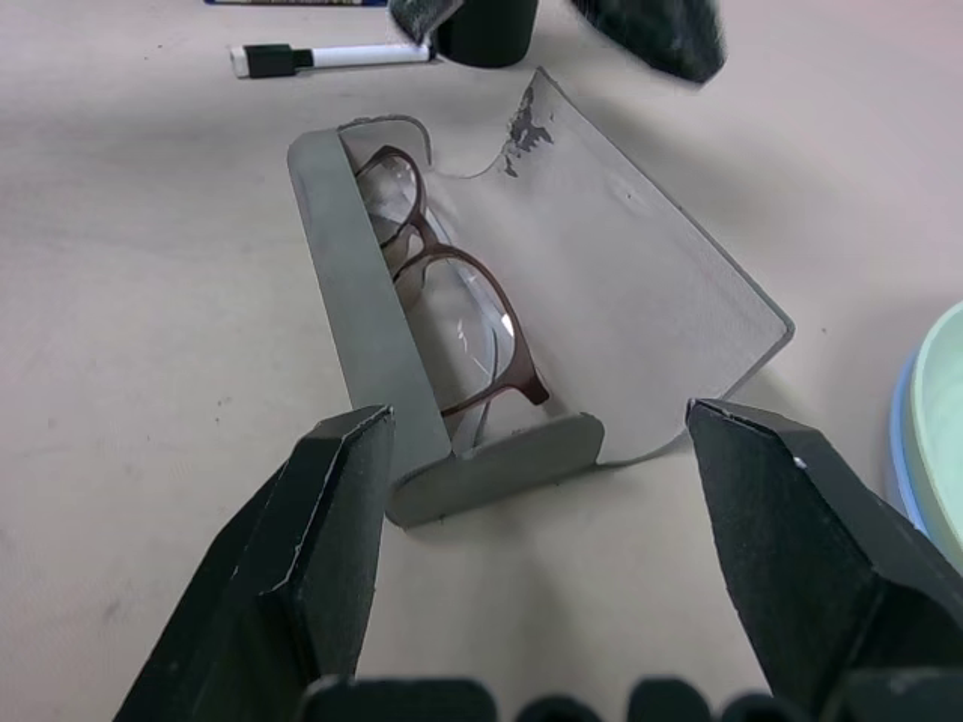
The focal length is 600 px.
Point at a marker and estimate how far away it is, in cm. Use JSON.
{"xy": [252, 60], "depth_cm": 28.7}
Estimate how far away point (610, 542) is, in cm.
15.4
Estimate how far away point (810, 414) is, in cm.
18.5
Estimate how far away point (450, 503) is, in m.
0.149
